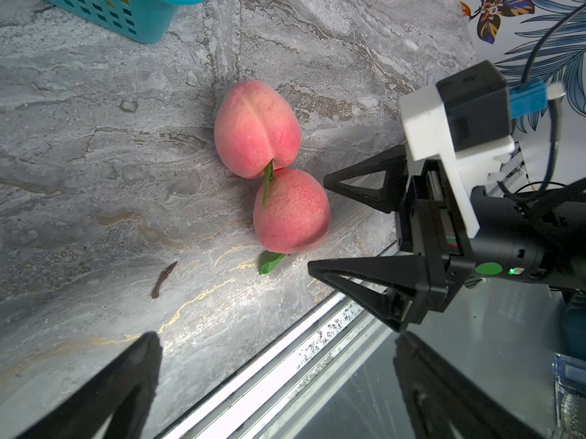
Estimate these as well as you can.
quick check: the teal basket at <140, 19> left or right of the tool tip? Left
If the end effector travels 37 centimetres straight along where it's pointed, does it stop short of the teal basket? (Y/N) N
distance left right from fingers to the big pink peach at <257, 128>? Left: 1.7 centimetres
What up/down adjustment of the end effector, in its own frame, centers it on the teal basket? Up: 12.4 centimetres
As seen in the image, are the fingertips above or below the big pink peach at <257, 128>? Below
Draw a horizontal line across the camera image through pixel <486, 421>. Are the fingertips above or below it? Above
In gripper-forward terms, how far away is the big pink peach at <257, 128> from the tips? 13.3 centimetres
